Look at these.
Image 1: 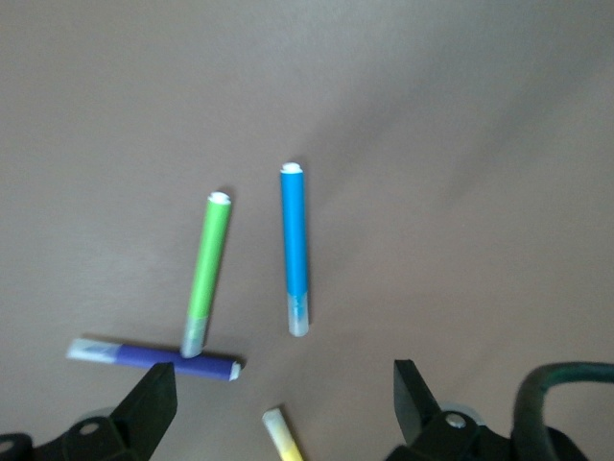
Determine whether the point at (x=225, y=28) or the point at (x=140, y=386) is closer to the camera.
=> the point at (x=140, y=386)
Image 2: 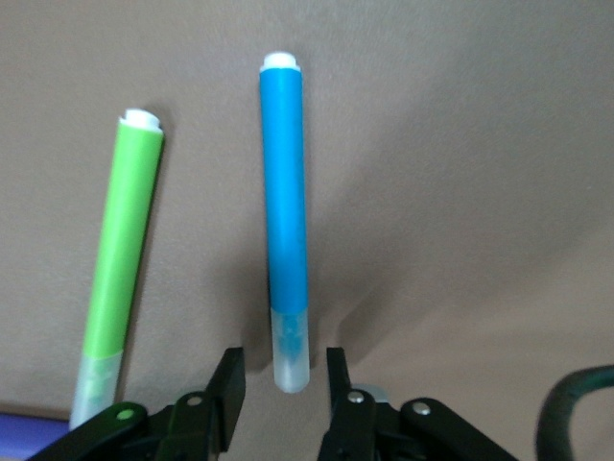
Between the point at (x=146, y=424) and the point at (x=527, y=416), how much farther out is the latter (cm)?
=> ~6.8cm
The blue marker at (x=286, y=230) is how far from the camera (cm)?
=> ~13.8cm
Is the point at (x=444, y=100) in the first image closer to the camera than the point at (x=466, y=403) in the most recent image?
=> nope
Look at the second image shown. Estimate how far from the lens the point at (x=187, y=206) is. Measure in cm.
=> ~14.9cm
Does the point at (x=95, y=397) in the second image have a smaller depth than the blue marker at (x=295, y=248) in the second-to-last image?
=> yep
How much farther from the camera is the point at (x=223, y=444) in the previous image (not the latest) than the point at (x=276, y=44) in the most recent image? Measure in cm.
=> 18.1cm
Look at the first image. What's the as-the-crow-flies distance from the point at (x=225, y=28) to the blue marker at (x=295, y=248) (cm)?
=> ~15.6cm
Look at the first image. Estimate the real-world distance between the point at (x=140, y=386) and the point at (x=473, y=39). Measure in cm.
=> ~28.2cm
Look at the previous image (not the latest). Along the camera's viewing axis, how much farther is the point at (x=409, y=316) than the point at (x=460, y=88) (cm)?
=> ~4.4cm
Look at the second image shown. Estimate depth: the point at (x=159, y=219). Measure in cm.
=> ~14.8cm
